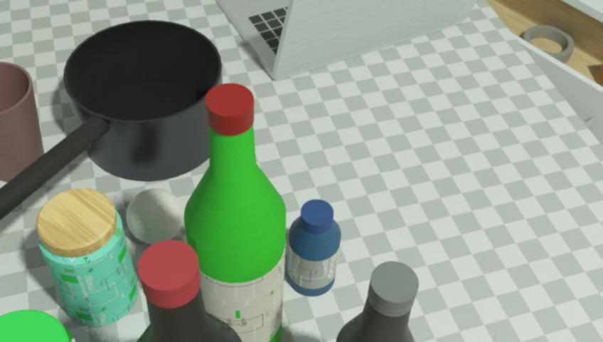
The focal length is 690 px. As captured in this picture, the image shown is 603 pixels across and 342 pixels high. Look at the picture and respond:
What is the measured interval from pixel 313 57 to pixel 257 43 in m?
0.09

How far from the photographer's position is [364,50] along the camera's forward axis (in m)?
0.93

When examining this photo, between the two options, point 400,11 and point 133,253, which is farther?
point 400,11

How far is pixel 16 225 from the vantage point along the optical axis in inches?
28.48

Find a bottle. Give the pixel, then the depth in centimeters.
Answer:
(313, 249), 62.5 centimeters

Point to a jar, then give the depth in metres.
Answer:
[87, 256], 0.568 metres

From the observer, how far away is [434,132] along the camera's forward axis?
839 millimetres

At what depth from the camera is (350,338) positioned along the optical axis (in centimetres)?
47.6

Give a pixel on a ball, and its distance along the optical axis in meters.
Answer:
[154,216], 0.676 meters

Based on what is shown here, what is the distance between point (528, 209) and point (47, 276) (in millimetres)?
515

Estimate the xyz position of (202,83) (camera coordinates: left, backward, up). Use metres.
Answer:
(0.122, -0.849, 0.107)

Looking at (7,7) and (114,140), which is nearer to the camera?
(114,140)

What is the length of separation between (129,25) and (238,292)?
1.351 feet

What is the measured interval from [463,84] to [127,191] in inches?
17.60

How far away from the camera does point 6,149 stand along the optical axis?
0.71 m

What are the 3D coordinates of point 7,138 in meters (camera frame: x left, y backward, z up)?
(0.299, -0.702, 0.033)

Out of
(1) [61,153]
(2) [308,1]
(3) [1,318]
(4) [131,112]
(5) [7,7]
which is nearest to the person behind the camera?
(3) [1,318]

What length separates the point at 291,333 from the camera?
65.5 centimetres

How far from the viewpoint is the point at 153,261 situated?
1.135ft

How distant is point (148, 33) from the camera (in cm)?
81.8
